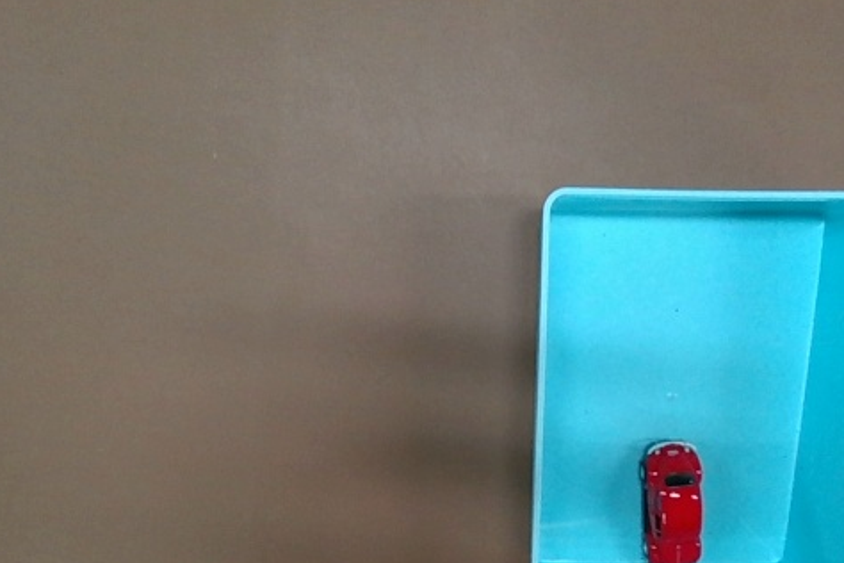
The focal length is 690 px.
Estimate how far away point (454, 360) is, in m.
0.556
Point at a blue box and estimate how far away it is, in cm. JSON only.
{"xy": [730, 325], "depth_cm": 55.0}
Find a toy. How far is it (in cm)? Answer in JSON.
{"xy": [670, 464], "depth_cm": 54.8}
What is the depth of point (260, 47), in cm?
50.3
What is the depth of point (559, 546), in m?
0.592
